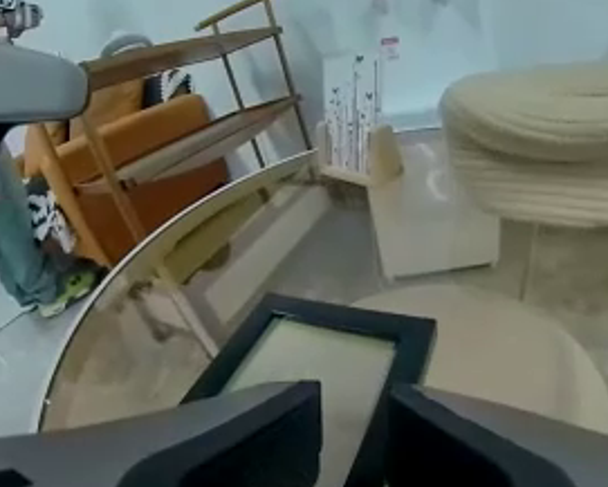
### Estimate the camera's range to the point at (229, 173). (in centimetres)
Approx. 142.0 centimetres.

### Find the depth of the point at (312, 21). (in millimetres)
Approx. 957 millimetres.

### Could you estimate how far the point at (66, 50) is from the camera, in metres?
Approx. 1.545 metres.

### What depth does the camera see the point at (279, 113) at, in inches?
Approx. 36.9 inches.

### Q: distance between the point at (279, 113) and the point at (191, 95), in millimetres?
Approx. 552 millimetres.

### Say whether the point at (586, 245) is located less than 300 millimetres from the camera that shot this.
No.

